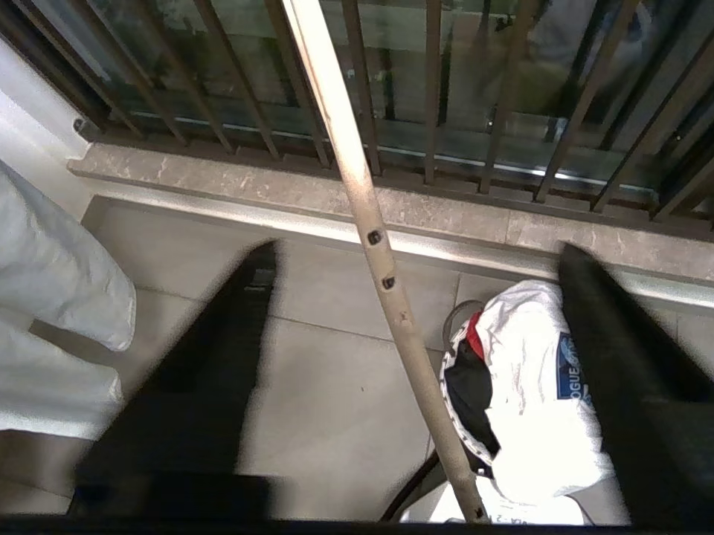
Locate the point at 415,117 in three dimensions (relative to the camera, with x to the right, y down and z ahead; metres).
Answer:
(0.119, -0.306, 0.981)

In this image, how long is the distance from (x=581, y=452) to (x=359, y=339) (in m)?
0.678

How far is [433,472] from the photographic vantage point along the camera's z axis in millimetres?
1230

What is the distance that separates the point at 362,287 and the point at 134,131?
74.7 centimetres

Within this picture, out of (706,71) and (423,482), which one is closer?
(706,71)

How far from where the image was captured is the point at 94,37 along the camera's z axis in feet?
3.371

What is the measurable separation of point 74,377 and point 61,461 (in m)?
0.746

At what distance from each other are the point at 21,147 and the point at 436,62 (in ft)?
3.472

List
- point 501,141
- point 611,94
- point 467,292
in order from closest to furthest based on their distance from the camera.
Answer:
point 611,94 < point 501,141 < point 467,292

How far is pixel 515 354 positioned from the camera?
0.945m

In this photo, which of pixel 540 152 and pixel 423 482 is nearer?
pixel 540 152

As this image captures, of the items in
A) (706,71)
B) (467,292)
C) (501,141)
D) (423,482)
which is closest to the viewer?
(706,71)

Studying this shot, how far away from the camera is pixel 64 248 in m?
0.822

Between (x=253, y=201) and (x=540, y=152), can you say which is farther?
(x=253, y=201)

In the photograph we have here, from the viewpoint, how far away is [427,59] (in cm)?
79.5

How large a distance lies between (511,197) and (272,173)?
0.609m

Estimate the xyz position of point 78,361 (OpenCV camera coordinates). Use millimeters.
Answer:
(-484, 164, 852)

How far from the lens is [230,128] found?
1.214 m

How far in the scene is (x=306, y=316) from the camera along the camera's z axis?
1.427 metres

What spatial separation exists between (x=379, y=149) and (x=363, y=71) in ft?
0.926

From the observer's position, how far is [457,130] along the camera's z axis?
0.990 metres

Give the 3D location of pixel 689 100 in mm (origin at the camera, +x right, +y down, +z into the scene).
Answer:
(546, -275, 768)

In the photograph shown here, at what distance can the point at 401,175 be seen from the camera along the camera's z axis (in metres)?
1.176
